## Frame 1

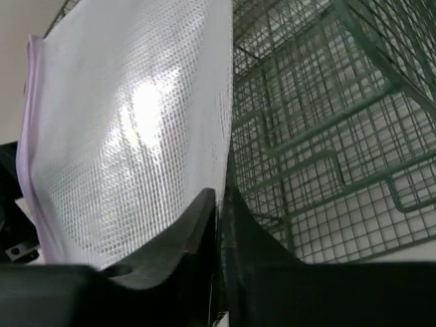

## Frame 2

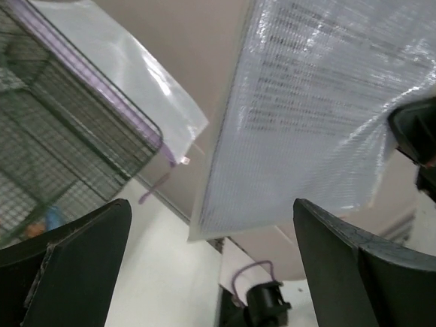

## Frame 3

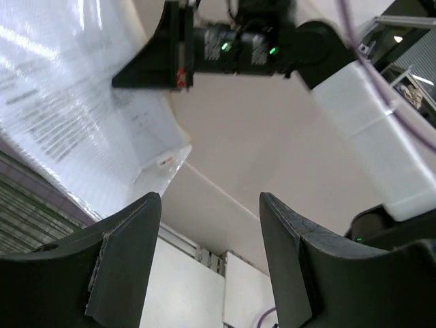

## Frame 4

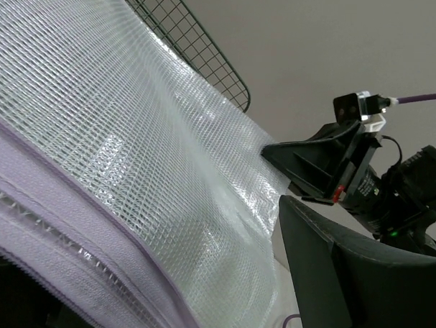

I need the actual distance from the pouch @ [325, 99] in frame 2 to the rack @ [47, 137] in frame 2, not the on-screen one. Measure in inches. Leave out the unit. 22.9
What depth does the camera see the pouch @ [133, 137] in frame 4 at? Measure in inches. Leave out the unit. 5.5
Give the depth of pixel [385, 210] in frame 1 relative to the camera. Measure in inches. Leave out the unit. 13.5
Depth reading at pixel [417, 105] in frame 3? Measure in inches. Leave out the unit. 114.4
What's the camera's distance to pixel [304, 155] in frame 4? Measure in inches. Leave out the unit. 11.9
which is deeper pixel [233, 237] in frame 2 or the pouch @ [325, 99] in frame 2 pixel [233, 237] in frame 2
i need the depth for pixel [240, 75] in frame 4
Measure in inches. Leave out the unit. 17.6
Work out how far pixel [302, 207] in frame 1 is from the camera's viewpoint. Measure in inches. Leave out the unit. 16.1
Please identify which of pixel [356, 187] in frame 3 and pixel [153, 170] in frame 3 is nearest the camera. pixel [153, 170] in frame 3
